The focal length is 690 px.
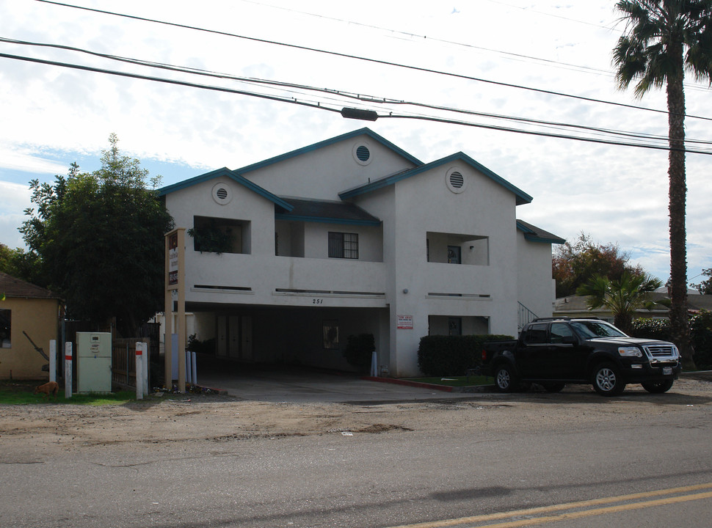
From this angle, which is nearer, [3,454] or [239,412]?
[3,454]

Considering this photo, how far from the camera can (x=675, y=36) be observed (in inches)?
957

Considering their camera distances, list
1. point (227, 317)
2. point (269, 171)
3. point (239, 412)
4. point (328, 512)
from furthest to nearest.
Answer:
point (227, 317)
point (269, 171)
point (239, 412)
point (328, 512)

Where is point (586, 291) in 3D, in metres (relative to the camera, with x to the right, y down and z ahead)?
(8.98, 1.07, 26.98)

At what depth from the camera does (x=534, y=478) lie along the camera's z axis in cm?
712

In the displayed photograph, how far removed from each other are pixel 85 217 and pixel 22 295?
3.98 metres

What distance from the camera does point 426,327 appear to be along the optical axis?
2366 cm

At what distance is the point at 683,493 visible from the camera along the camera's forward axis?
6543mm

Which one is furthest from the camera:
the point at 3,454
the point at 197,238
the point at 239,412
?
the point at 197,238

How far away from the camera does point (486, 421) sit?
38.9 ft

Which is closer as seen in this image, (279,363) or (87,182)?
(87,182)

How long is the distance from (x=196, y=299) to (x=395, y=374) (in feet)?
23.1

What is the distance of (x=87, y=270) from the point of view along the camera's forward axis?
18.4 m

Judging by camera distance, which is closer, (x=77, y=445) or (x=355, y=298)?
(x=77, y=445)

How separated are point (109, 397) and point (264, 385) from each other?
5887mm

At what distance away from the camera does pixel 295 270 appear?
22047mm

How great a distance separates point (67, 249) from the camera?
61.6 ft

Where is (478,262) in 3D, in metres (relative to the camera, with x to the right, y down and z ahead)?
(4.79, -0.07, 27.08)

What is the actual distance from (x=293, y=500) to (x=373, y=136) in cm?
2269

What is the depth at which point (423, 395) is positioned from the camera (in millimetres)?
17391

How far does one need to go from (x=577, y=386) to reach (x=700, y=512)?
13285 millimetres

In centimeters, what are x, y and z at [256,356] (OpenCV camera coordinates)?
(-457, 427, 3178)

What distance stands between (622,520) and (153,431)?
6993mm
